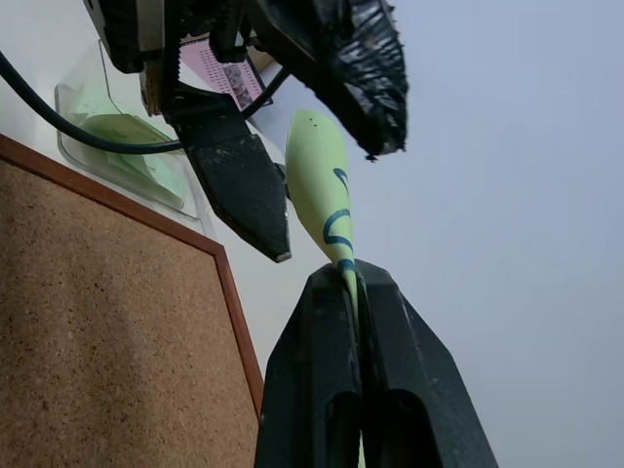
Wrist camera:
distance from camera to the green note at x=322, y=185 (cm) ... 9.9
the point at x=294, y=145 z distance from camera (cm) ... 10.8
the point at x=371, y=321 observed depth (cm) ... 6.9
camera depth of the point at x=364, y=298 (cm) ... 7.5
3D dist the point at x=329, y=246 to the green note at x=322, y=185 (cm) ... 1.7
